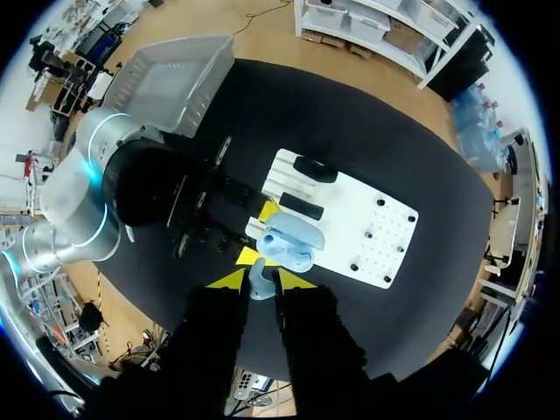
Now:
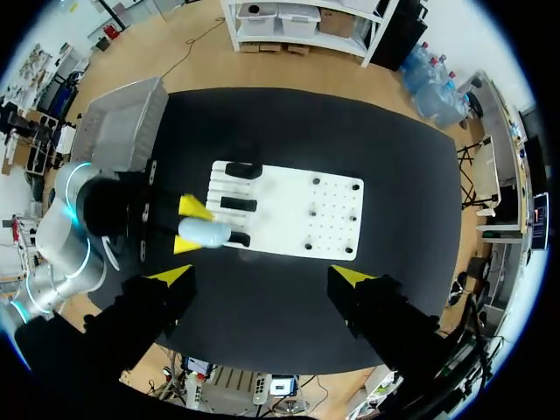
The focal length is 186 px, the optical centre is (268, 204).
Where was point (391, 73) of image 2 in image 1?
[444, 102]
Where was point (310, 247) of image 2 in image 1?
[355, 268]
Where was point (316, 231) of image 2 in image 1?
[365, 253]
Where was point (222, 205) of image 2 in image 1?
[281, 202]
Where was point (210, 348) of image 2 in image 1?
hidden
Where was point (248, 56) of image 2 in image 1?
[308, 44]
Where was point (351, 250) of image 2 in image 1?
[389, 279]
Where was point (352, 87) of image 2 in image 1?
[405, 105]
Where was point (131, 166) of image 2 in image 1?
[178, 128]
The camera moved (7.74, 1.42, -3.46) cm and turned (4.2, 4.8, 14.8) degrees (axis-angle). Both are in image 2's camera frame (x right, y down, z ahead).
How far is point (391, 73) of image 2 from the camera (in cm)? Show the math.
Same point in image 1: (444, 102)
Lens distortion: too large to triangulate
Depth: about 110.6 cm
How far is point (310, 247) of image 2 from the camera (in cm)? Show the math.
Same point in image 1: (355, 268)
Lens distortion: too large to triangulate
Depth: about 31.4 cm
